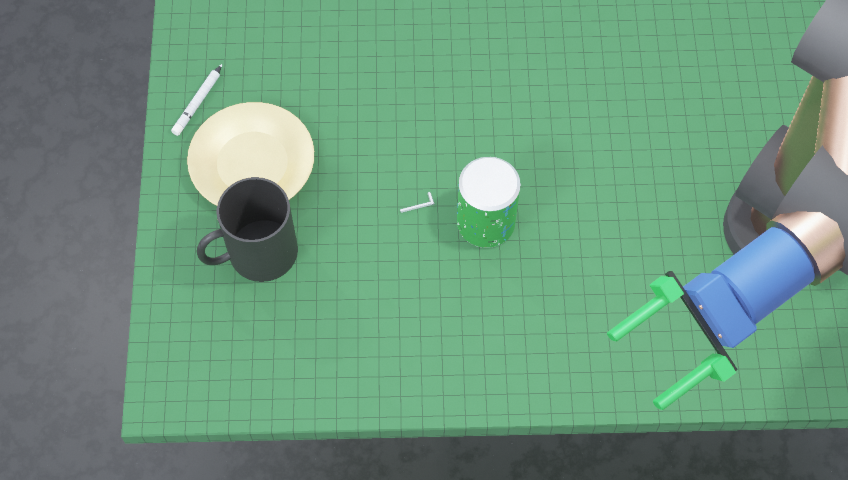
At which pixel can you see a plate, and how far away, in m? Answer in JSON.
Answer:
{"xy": [250, 149], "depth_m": 1.766}

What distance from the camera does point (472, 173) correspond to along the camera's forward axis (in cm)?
162.9

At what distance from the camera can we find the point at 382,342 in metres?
1.652

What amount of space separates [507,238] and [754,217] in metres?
0.306

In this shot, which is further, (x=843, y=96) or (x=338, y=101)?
(x=338, y=101)

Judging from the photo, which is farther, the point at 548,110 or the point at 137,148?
the point at 137,148

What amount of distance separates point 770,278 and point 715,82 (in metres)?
0.580

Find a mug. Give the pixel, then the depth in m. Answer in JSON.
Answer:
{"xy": [254, 220], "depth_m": 1.716}

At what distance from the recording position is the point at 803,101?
1434 mm

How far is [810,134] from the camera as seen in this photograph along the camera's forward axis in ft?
4.729

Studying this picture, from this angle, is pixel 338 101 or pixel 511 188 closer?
pixel 511 188

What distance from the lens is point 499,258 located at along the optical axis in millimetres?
1701

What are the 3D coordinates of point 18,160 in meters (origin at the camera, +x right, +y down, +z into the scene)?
(-0.801, -0.157, 2.675)

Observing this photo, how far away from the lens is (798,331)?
165.8 centimetres

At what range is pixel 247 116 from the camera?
5.830 feet

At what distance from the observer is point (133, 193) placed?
264.3cm

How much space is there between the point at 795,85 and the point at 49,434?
1433 millimetres

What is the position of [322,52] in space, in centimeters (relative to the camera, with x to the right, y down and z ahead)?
(-13.8, -25.4, 183.6)

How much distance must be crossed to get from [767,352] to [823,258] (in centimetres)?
36.8
